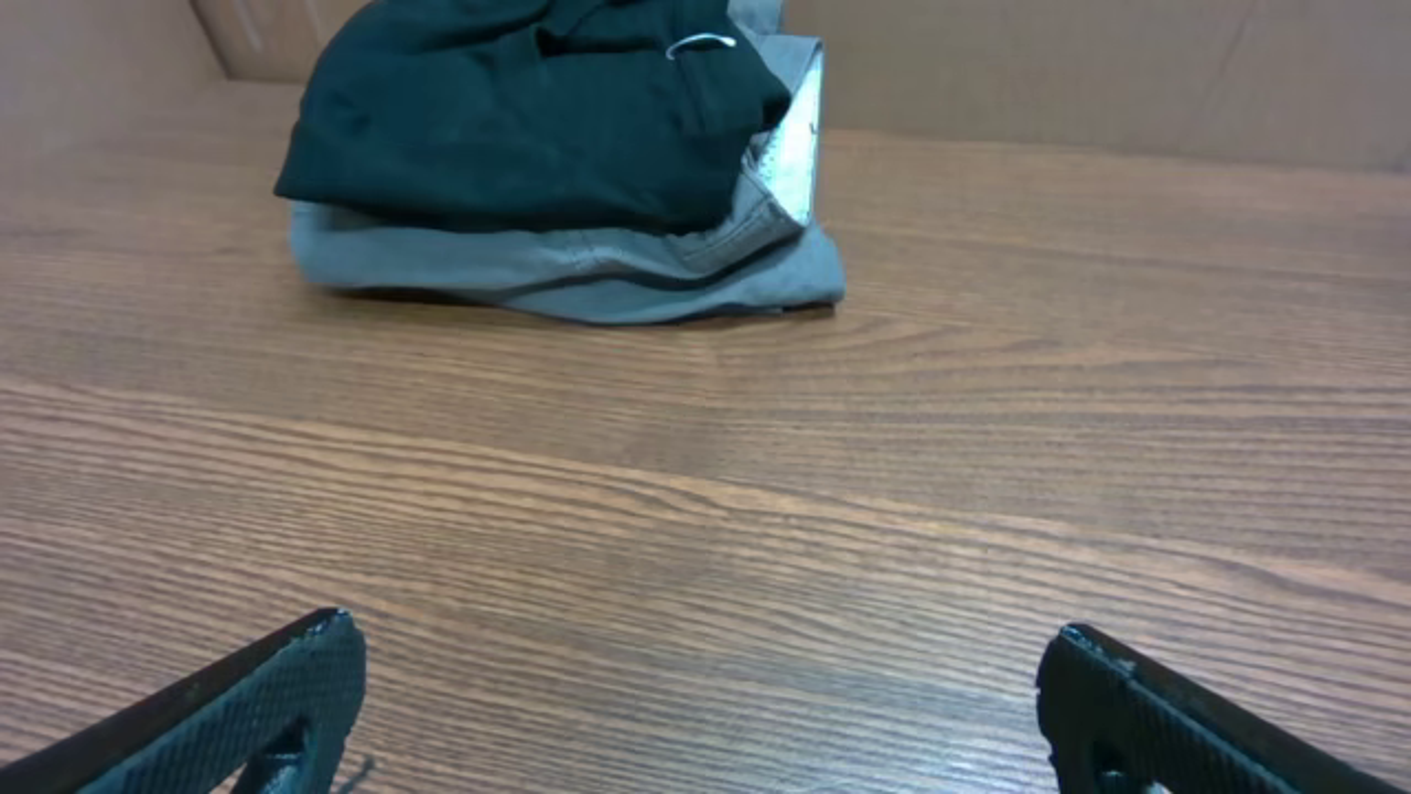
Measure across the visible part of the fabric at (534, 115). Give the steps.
True span ≈ 21.6 cm
Edges: (300, 115), (781, 115)
Span in the image = 781 − 300 = 481 px
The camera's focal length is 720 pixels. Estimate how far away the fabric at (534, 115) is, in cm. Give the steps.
Distance = focal length × true span ÷ span in the image = 720 × 21.6 ÷ 481 = 32.3 cm
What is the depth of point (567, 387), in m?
0.319
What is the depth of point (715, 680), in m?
0.218
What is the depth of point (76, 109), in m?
0.503
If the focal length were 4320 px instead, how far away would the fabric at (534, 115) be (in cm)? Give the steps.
Distance = focal length × true span ÷ span in the image = 4320 × 21.6 ÷ 481 = 194.0 cm
